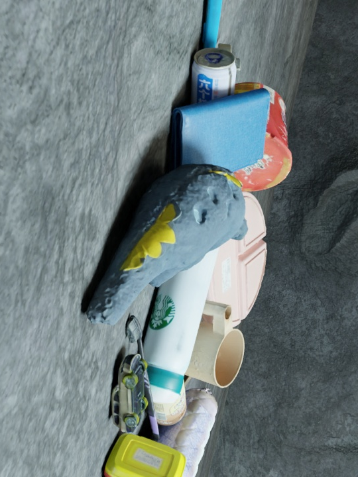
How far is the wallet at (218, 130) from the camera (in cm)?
73.2
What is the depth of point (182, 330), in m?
0.760
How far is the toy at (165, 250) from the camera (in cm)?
65.9
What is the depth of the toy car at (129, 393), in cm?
69.1
